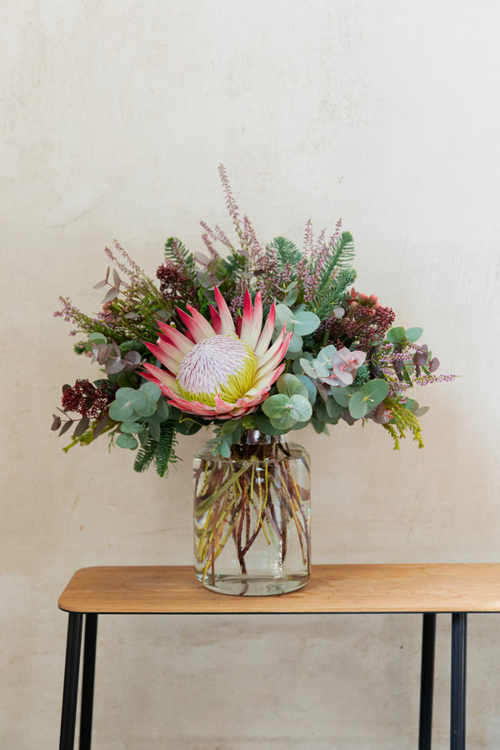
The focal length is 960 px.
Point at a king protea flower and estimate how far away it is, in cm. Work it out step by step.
Pixel: (219, 360)
Edge pixels: (152, 382), (291, 335)
Apparent size = √((291 - 152)² + (382 - 335)²) = 147 px
Real size ≈ 18.2 cm
Distance from the camera = focal length × real size / apparent size = 960 × 18.2 / 147 = 118.9 cm
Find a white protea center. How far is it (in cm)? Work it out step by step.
Pixel: (217, 370)
Edge pixels: (177, 387), (252, 354)
Apparent size = √((252 - 177)² + (387 - 354)²) = 82 px
Real size ≈ 10.0 cm
Distance from the camera = focal length × real size / apparent size = 960 × 10.0 / 82 = 117.1 cm
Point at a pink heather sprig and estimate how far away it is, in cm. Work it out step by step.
Pixel: (417, 381)
Edge pixels: (389, 387), (457, 375)
Apparent size = √((457 - 389)² + (387 - 375)²) = 69 px
Real size ≈ 9.1 cm
Distance from the camera = focal length × real size / apparent size = 960 × 9.1 / 69 = 126.6 cm
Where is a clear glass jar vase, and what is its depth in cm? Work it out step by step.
Pixel: (253, 517)
Edge pixels: (248, 595), (257, 430)
Apparent size = √((257 - 248)² + (595 - 430)²) = 165 px
Real size ≈ 22.3 cm
Distance from the camera = focal length × real size / apparent size = 960 × 22.3 / 165 = 129.7 cm
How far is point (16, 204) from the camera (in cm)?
156.6
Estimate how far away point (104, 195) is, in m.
1.569
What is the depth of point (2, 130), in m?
1.560
